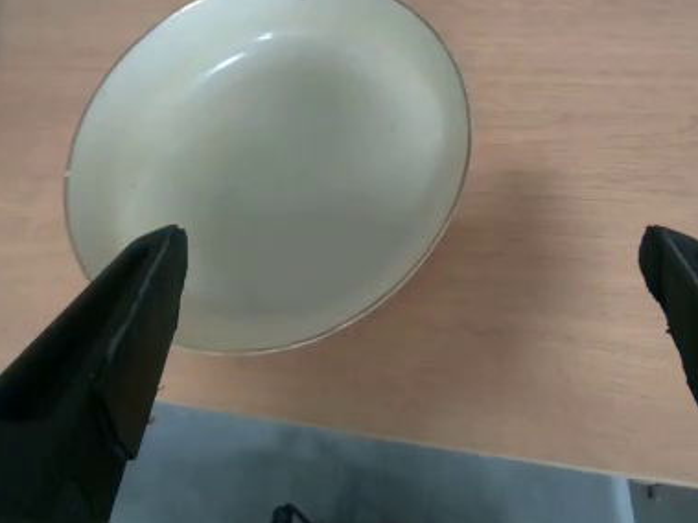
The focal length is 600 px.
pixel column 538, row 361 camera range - 0.200 m
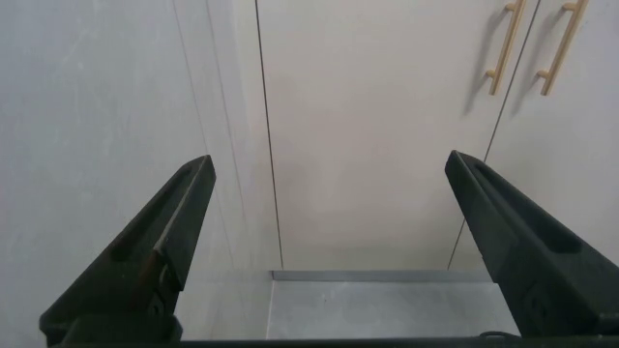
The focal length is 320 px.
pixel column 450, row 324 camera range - 0.761 m
